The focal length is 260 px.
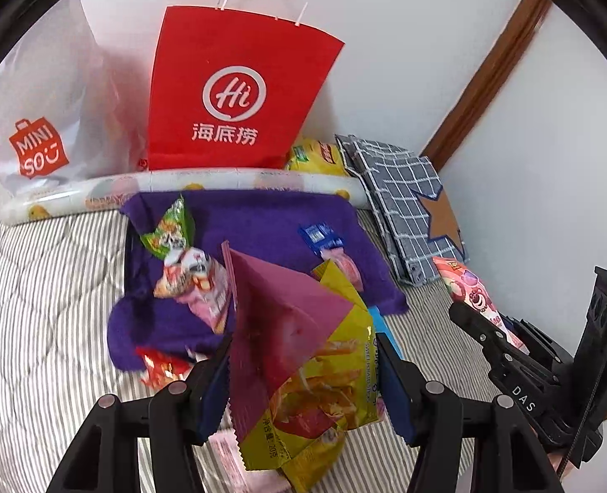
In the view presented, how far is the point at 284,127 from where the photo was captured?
1.174 feet

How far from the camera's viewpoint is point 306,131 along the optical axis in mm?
511

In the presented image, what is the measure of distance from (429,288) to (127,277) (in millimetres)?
475

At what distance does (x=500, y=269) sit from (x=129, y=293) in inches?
29.10

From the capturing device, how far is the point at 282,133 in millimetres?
366

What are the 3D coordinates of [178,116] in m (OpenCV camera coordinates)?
(-0.168, -0.181, 0.286)

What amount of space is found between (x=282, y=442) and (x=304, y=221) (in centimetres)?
33.5

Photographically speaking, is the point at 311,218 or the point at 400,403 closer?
the point at 400,403

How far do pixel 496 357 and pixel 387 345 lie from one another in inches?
3.84

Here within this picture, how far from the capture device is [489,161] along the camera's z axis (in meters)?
0.515

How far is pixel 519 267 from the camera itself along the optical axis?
1.523ft

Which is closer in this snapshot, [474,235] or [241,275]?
[241,275]

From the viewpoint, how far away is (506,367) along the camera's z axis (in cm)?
10.2

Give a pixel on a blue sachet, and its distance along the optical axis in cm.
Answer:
(319, 236), 37.7 cm

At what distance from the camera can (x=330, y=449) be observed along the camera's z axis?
168mm

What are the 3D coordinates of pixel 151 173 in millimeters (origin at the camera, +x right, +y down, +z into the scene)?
(-201, -102, 289)

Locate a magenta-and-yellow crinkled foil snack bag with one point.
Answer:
(305, 358)

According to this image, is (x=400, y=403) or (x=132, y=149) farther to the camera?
(x=132, y=149)

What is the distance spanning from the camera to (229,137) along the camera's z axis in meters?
0.344
